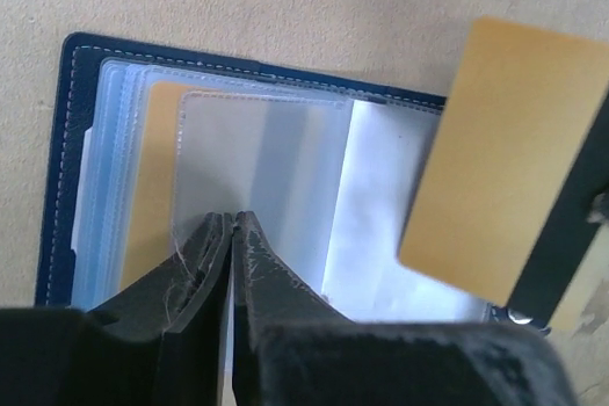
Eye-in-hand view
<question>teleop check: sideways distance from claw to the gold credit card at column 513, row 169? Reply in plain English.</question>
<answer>Taken left-right from the claw, the gold credit card is located 78 millimeters right.</answer>
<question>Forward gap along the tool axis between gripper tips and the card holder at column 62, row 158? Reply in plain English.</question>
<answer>Only counting the approach direction, the card holder is forward of the fingertip plane by 12 millimeters.</answer>
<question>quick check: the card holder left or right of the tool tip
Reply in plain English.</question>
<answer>In the photo, the card holder is found to the left of the gripper.</answer>
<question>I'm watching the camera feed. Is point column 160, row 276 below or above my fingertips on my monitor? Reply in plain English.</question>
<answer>Point column 160, row 276 appears below the fingertips in the photo.</answer>
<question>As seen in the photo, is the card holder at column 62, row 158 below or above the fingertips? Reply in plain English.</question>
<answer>The card holder at column 62, row 158 appears above the fingertips in the photo.</answer>
